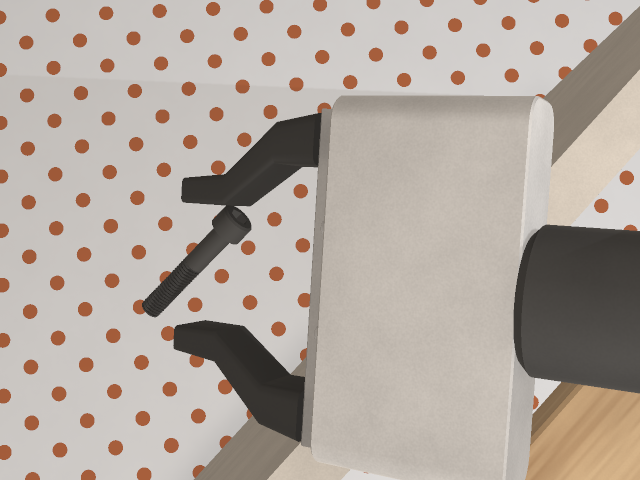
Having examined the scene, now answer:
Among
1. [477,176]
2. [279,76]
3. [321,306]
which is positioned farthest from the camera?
[279,76]

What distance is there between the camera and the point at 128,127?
1.16 metres

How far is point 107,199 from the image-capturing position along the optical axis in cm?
114.9

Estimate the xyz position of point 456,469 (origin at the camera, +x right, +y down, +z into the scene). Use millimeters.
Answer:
(40, 68, 254)

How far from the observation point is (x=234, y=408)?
3.696ft

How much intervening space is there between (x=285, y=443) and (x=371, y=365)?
119 millimetres

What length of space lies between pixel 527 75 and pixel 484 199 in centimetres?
96.5

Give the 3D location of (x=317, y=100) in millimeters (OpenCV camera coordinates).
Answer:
(-3, -188, 1159)

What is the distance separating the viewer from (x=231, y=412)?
1126 millimetres

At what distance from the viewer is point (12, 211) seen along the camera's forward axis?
114.8 centimetres

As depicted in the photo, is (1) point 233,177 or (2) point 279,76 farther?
(2) point 279,76

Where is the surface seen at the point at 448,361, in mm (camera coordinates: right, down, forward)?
(38, 36, 254)

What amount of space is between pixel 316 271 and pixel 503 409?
0.07 meters

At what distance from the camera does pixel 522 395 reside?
10.18 inches

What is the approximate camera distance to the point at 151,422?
3.692 feet

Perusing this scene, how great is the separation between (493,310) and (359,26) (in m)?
0.97

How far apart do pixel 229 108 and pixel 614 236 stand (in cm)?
95.8

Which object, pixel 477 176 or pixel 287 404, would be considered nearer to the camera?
pixel 477 176

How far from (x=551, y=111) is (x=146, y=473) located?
38.14 inches

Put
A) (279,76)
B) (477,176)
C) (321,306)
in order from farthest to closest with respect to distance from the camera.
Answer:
(279,76), (321,306), (477,176)

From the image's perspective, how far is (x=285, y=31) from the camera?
3.828 ft

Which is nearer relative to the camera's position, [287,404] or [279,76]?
[287,404]

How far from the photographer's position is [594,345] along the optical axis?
229 millimetres
